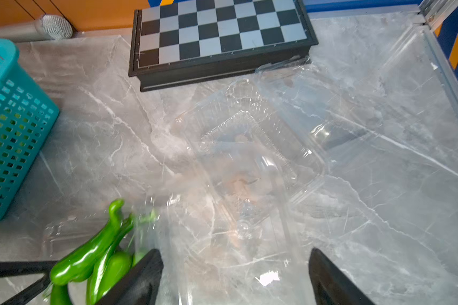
how far in front of the tool tip is the pepper located at [73, 265], along the approach
Answer in cm. A rough figure will do.
Answer: 6 centimeters
What lateral and vertical jog brings the TCP onto the line toward the teal basket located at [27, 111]? Answer in cm. A rough figure will do.
Answer: left 32 centimeters and up 2 centimeters
is the pepper located at [73, 265] more right than the gripper fingers
Answer: no
How far ahead along the tool axis is the teal basket from the TCP? Answer in cm. A rough figure will do.
Answer: 21 centimeters
